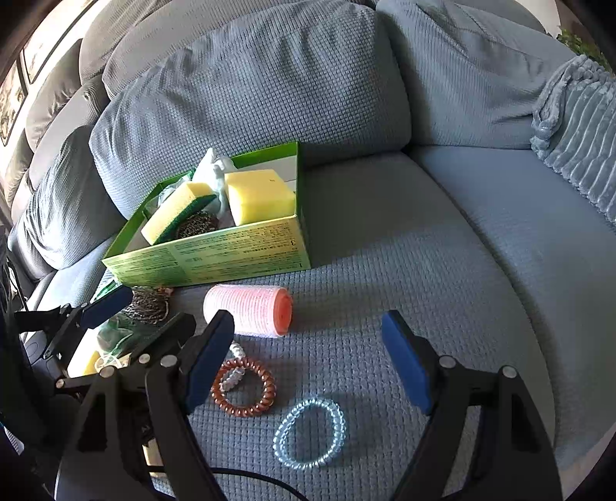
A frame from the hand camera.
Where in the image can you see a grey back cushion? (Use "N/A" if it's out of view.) (261,89)
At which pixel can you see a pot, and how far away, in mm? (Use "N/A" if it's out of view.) N/A
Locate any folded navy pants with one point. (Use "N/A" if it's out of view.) N/A
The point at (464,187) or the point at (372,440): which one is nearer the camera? the point at (372,440)
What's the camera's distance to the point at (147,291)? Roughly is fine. 215mm
